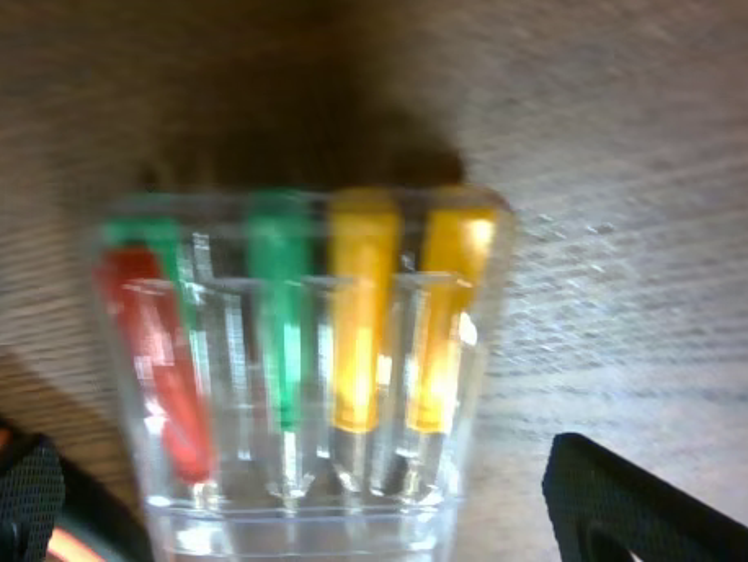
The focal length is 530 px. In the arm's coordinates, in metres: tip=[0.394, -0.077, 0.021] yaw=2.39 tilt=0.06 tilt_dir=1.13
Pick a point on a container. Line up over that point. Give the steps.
Container: pixel (298, 306)
Where the gripper would land: (294, 415)
Gap right in the image: about 0.000 m
Gap up in the image: about 0.025 m
Image right, in the arm's axes = (cos(yaw), sin(yaw)) = (cos(2.39), sin(2.39)) = (-0.731, 0.683)
Image up, in the arm's axes = (-sin(yaw), cos(yaw)) = (-0.683, -0.731)
Move = gap right * image right + gap up * image up = 0.000 * (-0.731, 0.683) + 0.025 * (-0.683, -0.731) = (-0.017, -0.018) m
Target = tip + move = (0.394, -0.077) + (-0.017, -0.018) = (0.377, -0.095) m
Distance to move = sqrt((-0.017)^2 + (-0.018)^2) = 0.025 m
Lined up before moving (within 0.02 m)? 0.025 >= 0.02, so no
